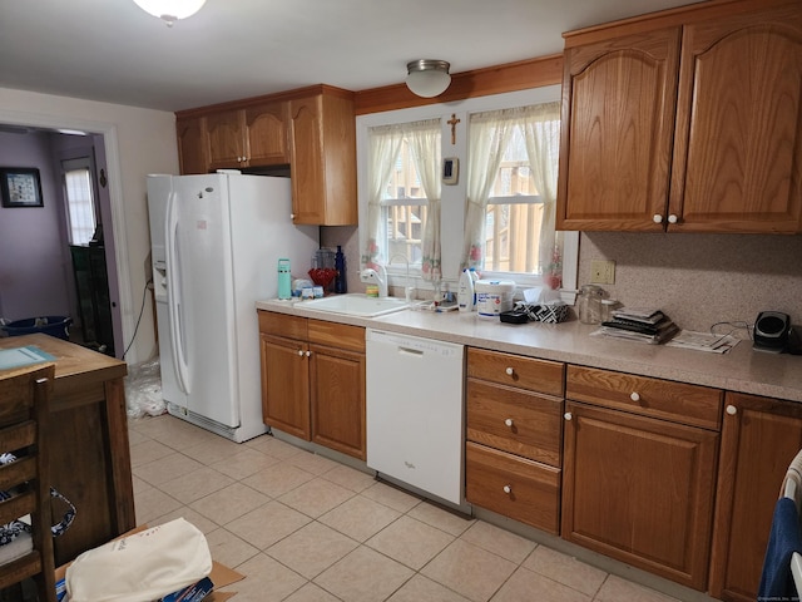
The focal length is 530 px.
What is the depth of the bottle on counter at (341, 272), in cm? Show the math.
Endpoints: (341, 245), (340, 293)
Real size ≈ 33.1 cm
Apparent size = √((341 − 340)² + (293 − 245)²) = 48 px
Depth = focal length × real size / apparent size = 530 × 33.1 / 48 = 365.5 cm
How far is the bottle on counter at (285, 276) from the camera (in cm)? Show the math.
Endpoints: (284, 258), (284, 299)
Real size ≈ 26.1 cm
Apparent size = 299 − 258 = 41 px
Depth = focal length × real size / apparent size = 530 × 26.1 / 41 = 337.4 cm
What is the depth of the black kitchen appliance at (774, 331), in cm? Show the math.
Endpoints: (772, 310), (772, 351)
Real size ≈ 15.6 cm
Apparent size = 351 − 310 = 41 px
Depth = focal length × real size / apparent size = 530 × 15.6 / 41 = 201.7 cm
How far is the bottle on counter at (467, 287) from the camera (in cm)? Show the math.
Endpoints: (469, 268), (465, 311)
Real size ≈ 23.4 cm
Apparent size = √((469 − 465)² + (311 − 268)²) = 43 px
Depth = focal length × real size / apparent size = 530 × 23.4 / 43 = 288.4 cm
